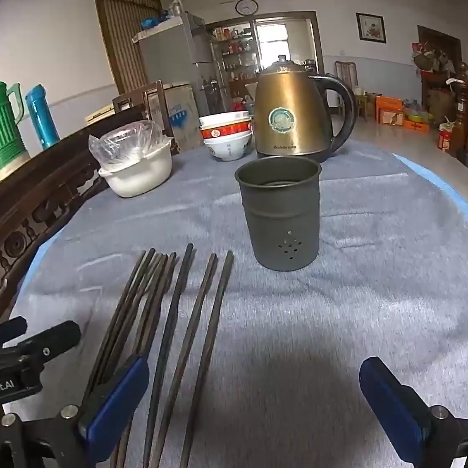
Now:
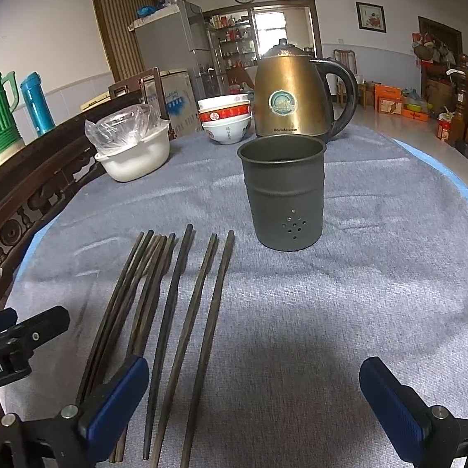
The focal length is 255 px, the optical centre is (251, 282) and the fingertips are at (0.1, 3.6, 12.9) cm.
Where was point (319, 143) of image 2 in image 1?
[314, 165]
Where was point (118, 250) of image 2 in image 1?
[121, 267]
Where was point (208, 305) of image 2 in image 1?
[206, 323]
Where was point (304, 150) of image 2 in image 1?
[299, 172]
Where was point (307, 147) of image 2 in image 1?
[303, 169]
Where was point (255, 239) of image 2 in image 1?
[253, 259]
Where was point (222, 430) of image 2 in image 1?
[218, 443]
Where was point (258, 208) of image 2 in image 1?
[255, 229]
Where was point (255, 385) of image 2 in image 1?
[250, 402]
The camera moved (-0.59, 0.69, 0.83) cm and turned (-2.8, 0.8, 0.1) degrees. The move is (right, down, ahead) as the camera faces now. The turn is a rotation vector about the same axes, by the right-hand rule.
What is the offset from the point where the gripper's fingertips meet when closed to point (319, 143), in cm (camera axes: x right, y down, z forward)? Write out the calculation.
Same point in image 1: (314, 165)
Lens distortion: too large to triangulate
Depth by eye ≈ 20.5 cm
Right of the camera ≈ 6.3 cm
Down from the camera ≈ -12.9 cm
Offset = (right, down, depth) - fingertips = (6.3, -12.9, 20.5) - (0.1, 3.6, 12.9) = (6.2, -16.5, 7.6) cm
Is that point where the fingertips would close? no
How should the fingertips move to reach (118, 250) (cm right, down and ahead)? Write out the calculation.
Same point in image 1: (121, 267)
Lens distortion: too large to triangulate
Depth by eye ≈ 31.1 cm
Right of the camera ≈ -18.1 cm
Down from the camera ≈ -4.4 cm
Offset = (right, down, depth) - fingertips = (-18.1, -4.4, 31.1) - (0.1, 3.6, 12.9) = (-18.2, -8.0, 18.2) cm
Is that point where the fingertips would close? no
